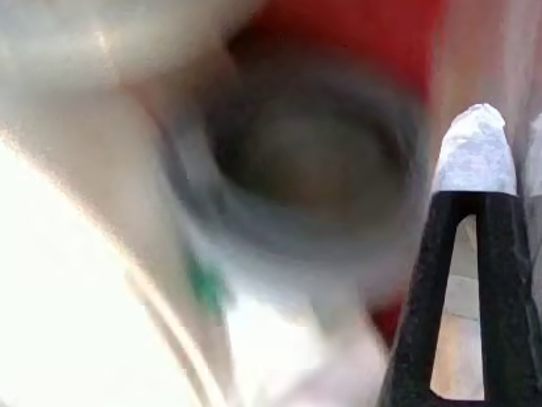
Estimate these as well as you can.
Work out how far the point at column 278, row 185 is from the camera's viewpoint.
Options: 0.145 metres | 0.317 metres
0.317 metres
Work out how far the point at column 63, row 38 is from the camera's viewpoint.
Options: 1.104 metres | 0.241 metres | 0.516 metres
0.241 metres
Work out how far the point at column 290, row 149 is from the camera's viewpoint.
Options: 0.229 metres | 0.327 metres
0.327 metres
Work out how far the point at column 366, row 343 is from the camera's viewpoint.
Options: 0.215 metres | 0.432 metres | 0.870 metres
0.432 metres
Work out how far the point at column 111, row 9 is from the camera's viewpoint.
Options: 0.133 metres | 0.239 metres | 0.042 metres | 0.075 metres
0.239 metres
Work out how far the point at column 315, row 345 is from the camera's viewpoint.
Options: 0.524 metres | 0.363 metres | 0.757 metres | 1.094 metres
0.363 metres
